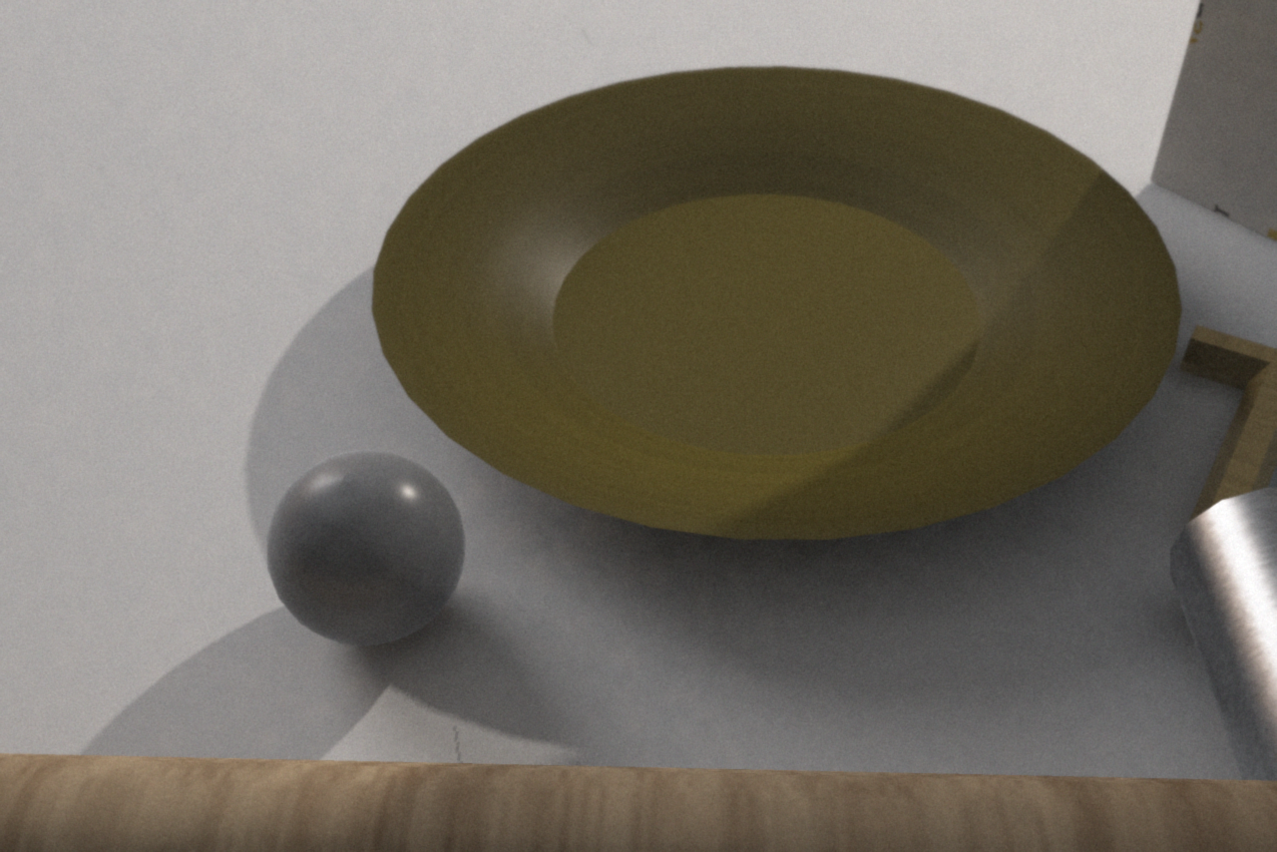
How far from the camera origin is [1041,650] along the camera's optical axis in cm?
19.4

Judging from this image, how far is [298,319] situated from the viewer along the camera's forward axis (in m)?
0.264

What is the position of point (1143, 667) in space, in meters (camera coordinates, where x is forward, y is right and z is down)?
(0.191, 0.077, 0.037)

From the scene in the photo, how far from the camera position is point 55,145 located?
32.3 centimetres

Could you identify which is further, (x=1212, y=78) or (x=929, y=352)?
(x=1212, y=78)

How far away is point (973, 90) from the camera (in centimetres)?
32.7

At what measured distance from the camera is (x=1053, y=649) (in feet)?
0.637

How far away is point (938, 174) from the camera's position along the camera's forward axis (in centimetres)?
27.7

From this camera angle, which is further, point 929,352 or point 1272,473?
point 929,352

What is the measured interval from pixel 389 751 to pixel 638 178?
0.490 feet

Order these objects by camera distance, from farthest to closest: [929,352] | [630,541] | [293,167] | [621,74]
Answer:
[621,74]
[293,167]
[929,352]
[630,541]

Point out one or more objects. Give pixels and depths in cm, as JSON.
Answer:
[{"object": "plate", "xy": [776, 302], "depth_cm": 25.6}]

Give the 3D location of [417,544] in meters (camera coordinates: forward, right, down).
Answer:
(0.183, -0.032, 0.017)

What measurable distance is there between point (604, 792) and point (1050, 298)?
0.468 feet

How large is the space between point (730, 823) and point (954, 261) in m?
0.153

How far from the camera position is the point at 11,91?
34.6 cm

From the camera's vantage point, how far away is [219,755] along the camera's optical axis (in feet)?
0.609

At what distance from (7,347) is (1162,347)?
0.227m
